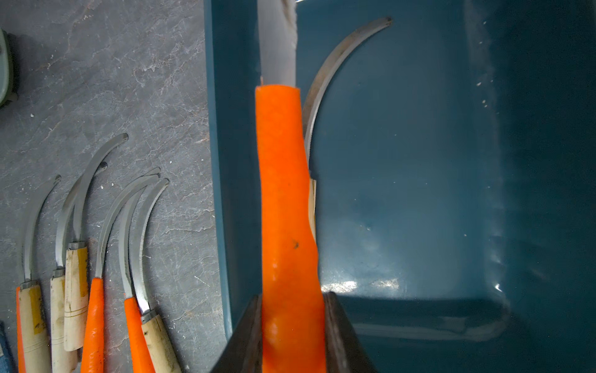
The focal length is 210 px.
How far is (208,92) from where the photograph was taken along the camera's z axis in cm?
16.9

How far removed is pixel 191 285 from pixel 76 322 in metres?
0.178

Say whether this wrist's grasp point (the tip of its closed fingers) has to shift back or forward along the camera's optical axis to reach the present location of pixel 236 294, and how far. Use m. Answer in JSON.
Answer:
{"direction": "forward", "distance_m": 0.078}

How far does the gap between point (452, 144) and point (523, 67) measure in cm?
6.3

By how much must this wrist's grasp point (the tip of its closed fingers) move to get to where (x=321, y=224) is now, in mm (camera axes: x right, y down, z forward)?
(29, -14, 120)

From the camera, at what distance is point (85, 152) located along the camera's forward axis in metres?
0.301

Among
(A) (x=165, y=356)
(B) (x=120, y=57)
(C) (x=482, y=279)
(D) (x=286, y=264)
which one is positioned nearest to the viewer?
(D) (x=286, y=264)

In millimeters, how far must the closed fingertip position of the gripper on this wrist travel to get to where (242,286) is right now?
102

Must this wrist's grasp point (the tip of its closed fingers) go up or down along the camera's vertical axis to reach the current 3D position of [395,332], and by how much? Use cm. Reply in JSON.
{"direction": "down", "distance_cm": 7.5}

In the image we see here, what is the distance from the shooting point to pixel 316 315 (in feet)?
0.255

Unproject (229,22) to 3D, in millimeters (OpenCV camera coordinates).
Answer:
(-57, -137, 188)

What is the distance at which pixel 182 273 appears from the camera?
0.865ft

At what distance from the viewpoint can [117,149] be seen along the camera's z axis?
0.287 metres

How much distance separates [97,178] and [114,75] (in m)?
0.137

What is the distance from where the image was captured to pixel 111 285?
29.2 centimetres

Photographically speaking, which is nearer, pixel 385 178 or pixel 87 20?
pixel 385 178

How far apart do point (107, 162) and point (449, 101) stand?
415 millimetres

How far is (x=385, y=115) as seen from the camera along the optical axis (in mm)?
200

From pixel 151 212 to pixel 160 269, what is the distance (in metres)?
0.070

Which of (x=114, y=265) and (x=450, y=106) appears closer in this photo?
(x=450, y=106)

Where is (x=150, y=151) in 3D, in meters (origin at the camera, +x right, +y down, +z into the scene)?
(-0.187, -0.043, 0.274)

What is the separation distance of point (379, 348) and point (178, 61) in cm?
36.4

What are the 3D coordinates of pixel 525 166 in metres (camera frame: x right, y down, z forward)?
(0.179, -0.014, 0.159)

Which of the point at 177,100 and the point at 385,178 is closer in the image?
the point at 385,178

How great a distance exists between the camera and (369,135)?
0.204 metres

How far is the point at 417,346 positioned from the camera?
18.0 cm

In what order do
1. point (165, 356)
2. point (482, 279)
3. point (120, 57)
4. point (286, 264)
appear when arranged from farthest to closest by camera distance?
point (120, 57)
point (165, 356)
point (482, 279)
point (286, 264)
